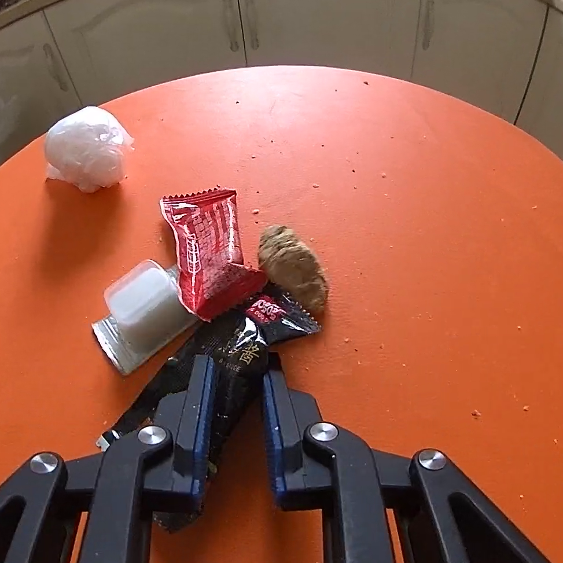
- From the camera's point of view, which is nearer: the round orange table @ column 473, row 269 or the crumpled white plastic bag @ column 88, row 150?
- The round orange table.
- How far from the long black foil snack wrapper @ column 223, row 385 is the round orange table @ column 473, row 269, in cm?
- Roughly 12.7 centimeters.
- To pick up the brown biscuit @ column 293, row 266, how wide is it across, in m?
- Roughly 0.020 meters.
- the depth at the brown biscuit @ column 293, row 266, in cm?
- Roughly 13.9 centimeters.
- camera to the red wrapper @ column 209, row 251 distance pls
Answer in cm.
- Roughly 15.5 centimeters.
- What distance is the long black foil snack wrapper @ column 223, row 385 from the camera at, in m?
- Roughly 0.115 meters.
